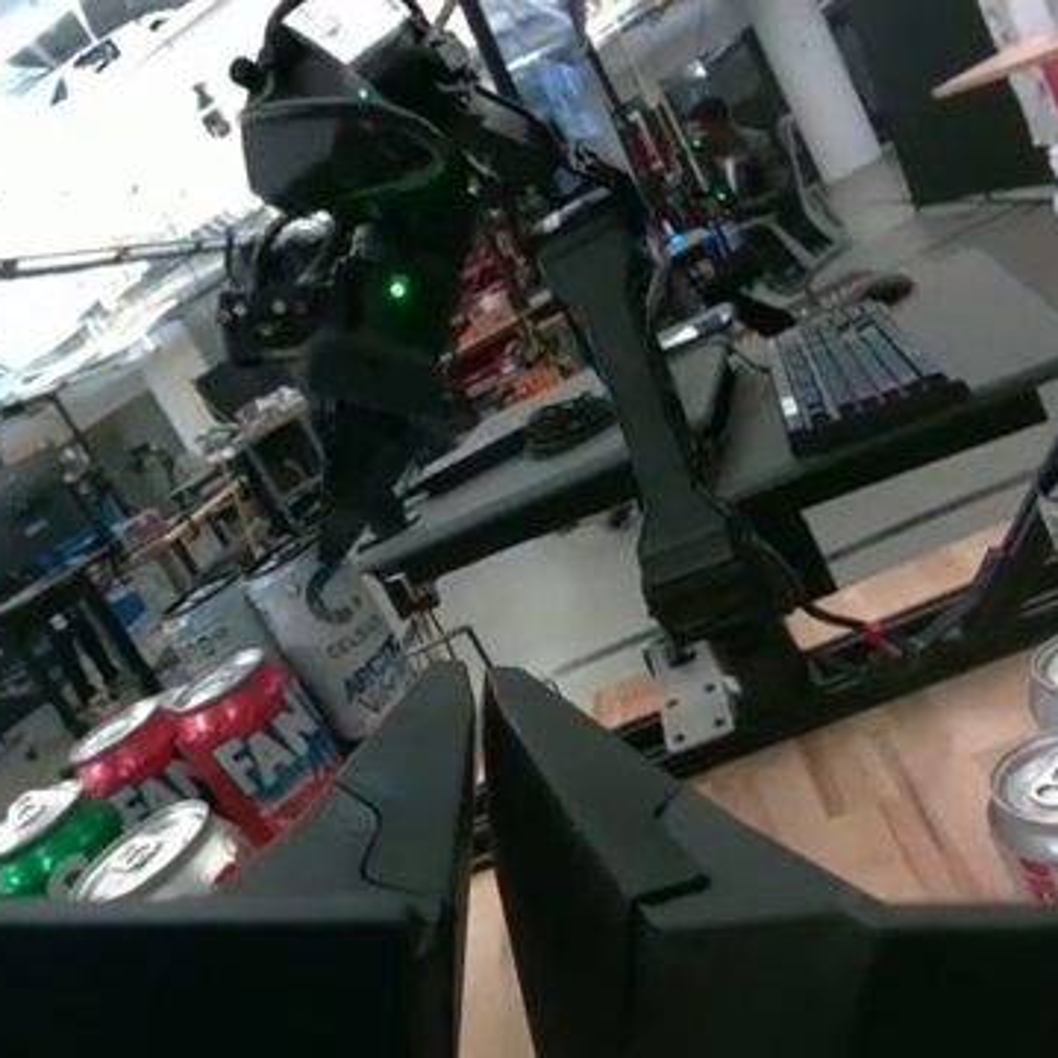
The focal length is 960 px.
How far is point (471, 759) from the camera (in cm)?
8.1
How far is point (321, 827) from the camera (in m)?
0.07
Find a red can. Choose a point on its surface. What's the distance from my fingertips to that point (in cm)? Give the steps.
Where the fingertips would meet: at (478, 704), depth ≈ 11.0 cm
Red can: at (254, 736), depth ≈ 46.1 cm
Forward = object depth - fingertip depth = 46.1 - 11.0 = 35.1 cm
Right of the fingertips ≈ -7.6 cm
Down from the fingertips ≈ 7.7 cm
Total distance = sqrt(forward^2 + right^2 + down^2) = sqrt(35.1^2 + (-7.6)^2 + 7.7^2) = 36.7 cm
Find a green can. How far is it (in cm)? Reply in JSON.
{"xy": [60, 827], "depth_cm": 41.6}
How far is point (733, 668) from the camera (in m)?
0.67
